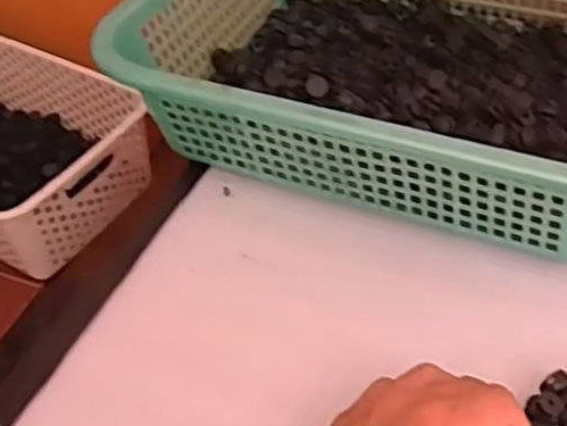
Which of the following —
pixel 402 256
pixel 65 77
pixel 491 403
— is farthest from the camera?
pixel 65 77

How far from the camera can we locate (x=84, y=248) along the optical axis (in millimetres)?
865

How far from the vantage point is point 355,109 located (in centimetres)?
56.2

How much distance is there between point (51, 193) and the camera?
78.5 centimetres

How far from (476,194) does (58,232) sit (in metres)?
0.480

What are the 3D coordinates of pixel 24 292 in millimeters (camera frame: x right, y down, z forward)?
(-257, 79, 828)

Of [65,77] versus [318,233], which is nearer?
[318,233]

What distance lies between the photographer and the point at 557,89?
57.1cm

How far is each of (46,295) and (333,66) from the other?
1.333ft

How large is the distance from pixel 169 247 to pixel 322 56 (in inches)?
8.11

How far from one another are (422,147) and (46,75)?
2.054 ft

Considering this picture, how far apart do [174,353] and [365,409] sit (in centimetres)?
16.6

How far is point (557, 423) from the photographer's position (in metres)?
0.423

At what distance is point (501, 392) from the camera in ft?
1.263

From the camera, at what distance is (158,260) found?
0.539 metres

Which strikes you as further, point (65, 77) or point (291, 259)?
point (65, 77)

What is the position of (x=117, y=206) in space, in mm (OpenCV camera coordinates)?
(-176, -7, 882)

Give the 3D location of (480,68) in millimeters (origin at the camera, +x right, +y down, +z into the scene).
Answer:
(143, -105, 594)

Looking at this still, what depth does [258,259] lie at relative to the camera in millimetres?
541

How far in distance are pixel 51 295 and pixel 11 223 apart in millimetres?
110

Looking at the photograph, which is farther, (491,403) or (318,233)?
(318,233)

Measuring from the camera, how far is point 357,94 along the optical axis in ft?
1.880

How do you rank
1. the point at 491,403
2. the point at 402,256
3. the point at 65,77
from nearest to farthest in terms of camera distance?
1. the point at 491,403
2. the point at 402,256
3. the point at 65,77
